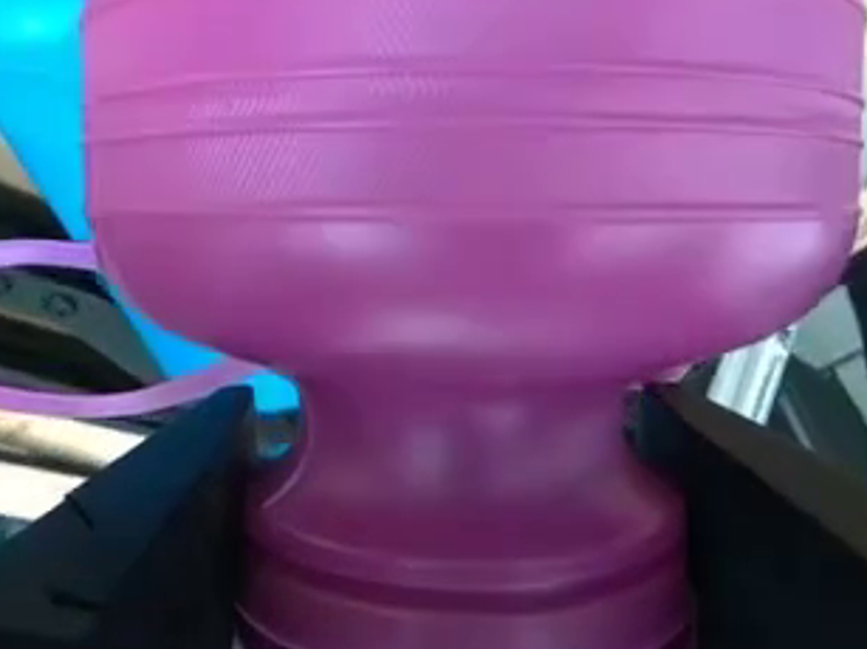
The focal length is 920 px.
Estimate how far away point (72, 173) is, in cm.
17.1
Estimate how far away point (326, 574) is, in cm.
8.1
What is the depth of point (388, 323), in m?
0.073
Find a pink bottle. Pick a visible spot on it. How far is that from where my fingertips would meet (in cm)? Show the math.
Where the fingertips would meet: at (460, 419), depth ≈ 11.0 cm
Pink bottle: at (475, 12), depth ≈ 6.9 cm
Forward = object depth - fingertip depth = 6.9 - 11.0 = -4.1 cm
Right of the fingertips ≈ -0.3 cm
Down from the fingertips ≈ -3.8 cm
Total distance = √(forward² + right² + down²) = √((-4.1)² + (-0.3)² + (-3.8)²) = 5.6 cm
